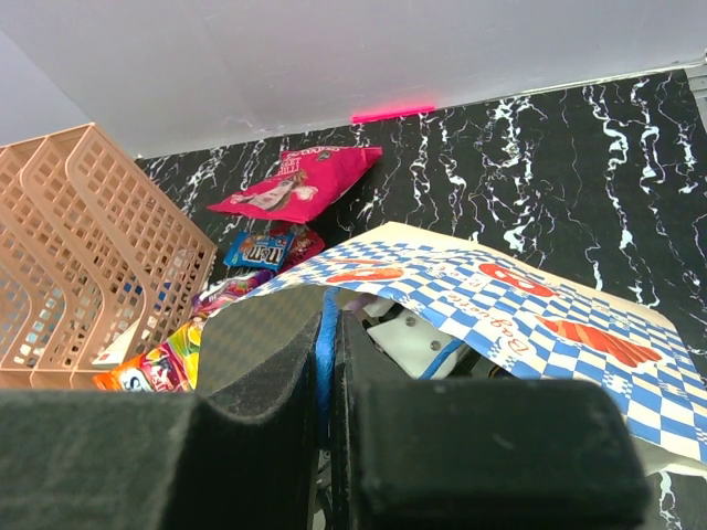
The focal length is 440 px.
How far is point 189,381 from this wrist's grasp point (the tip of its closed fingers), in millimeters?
439

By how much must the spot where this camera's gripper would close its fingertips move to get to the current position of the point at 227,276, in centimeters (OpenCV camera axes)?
(-19.8, -0.5, 55.3)

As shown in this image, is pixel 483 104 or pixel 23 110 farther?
pixel 23 110

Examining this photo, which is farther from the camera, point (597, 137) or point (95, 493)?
point (597, 137)

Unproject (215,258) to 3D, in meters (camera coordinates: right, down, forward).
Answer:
(-0.235, -0.017, 0.736)

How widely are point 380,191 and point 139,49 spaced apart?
0.535 m

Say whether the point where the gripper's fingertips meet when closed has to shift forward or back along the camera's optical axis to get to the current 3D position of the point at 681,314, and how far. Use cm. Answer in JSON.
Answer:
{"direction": "forward", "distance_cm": 29.6}

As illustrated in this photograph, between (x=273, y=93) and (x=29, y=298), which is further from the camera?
(x=273, y=93)

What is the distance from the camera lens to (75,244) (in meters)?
0.585

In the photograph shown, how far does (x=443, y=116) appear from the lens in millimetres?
741

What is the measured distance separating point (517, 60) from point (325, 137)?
35.3 cm

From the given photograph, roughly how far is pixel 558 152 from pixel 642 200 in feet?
0.438

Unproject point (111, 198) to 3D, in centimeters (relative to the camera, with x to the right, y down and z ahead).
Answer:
(-31.3, -9.1, 55.5)

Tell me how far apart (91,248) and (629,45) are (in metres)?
0.841

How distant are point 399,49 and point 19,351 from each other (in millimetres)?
768

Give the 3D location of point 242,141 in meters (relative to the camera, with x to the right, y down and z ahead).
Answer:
(-0.235, -0.268, 0.911)

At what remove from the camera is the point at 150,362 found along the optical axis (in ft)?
1.727

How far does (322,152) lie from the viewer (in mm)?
685

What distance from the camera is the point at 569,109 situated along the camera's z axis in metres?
0.652

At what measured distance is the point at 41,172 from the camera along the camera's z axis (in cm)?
55.2

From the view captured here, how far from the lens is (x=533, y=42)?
659mm

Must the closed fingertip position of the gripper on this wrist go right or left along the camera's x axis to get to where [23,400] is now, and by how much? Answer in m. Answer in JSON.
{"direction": "left", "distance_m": 0.018}

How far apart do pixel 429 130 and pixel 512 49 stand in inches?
6.84

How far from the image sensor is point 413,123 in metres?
0.758

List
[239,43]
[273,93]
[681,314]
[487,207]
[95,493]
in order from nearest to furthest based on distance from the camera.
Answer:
[95,493] → [681,314] → [487,207] → [239,43] → [273,93]

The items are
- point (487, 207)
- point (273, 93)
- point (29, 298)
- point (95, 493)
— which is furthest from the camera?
point (273, 93)

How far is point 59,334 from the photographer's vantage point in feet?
2.084
